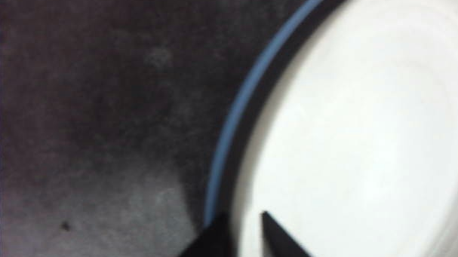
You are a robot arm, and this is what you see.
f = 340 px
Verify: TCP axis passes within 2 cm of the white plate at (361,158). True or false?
False

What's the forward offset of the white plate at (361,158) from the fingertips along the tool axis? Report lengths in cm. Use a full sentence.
Projected onto the approach axis, the distance from the fingertips to the white plate at (361,158) comes to 3.3 cm.

